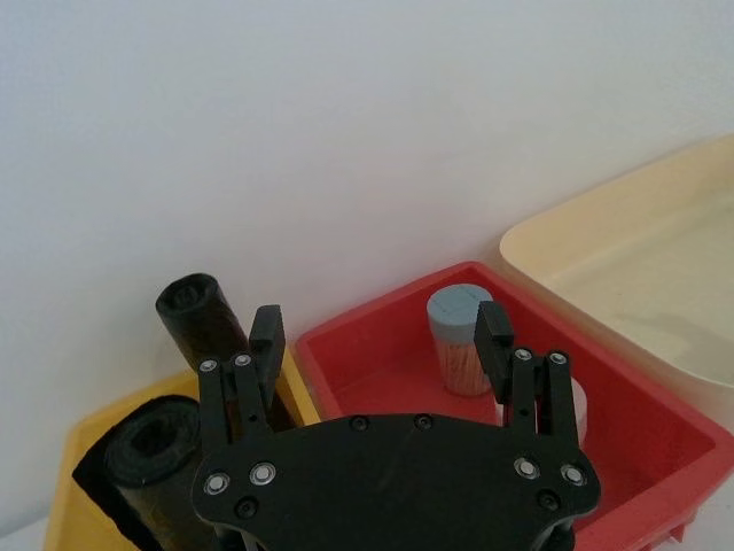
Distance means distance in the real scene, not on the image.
Input: Report the point-to-point distance between pixel (587, 72) and pixel (609, 534).
Output: Approximately 0.389 m.
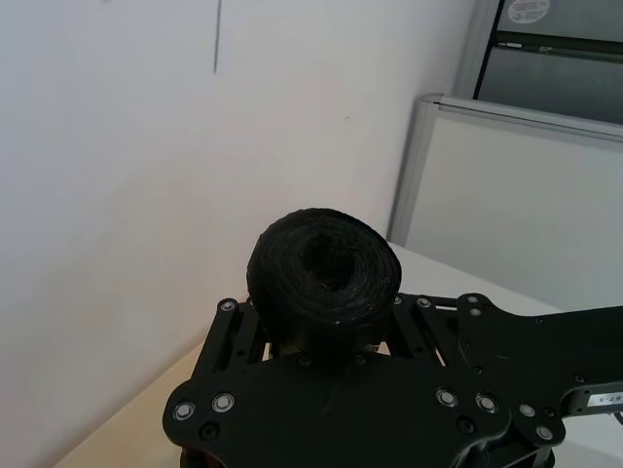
Input: Report the point-to-point distance between pixel (442, 423) and pixel (600, 408).
Output: Approximately 0.099 m.
